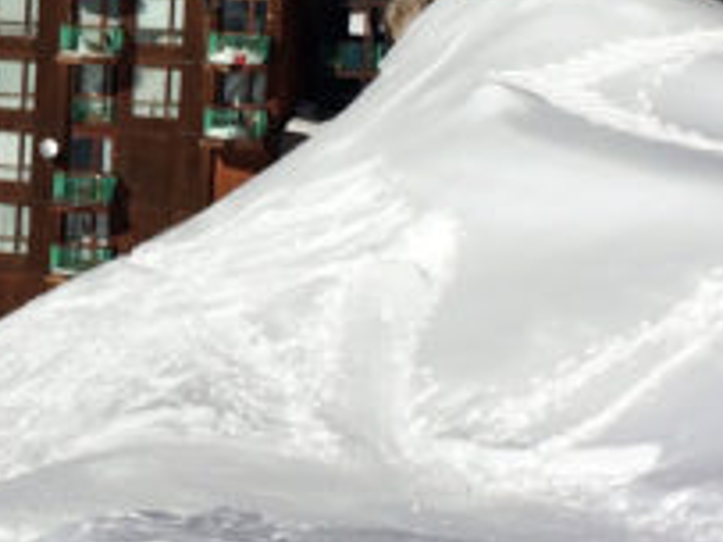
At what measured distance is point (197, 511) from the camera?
28656 millimetres

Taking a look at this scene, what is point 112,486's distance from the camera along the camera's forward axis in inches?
1220

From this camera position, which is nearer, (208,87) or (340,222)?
(340,222)

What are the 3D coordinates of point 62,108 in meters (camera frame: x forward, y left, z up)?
(57.89, 10.38, 5.63)

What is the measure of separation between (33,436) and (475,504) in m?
11.7

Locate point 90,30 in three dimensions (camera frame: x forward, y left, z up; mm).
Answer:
(57482, 9307, 8329)

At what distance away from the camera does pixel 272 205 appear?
4836 centimetres

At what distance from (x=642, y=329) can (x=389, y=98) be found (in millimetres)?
19867

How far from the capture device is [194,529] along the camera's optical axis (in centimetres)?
2612

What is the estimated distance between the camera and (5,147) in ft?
191

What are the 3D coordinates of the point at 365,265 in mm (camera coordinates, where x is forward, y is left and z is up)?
(42705, -24, 149)

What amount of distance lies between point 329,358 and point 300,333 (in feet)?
5.90

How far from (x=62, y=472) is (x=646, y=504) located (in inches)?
427

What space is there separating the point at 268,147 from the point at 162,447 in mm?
26800

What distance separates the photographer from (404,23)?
7257 cm

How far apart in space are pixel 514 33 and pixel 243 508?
28.8 metres

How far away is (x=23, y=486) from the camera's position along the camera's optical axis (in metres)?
32.2

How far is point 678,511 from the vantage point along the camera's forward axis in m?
30.0

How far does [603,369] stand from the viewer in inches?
1422
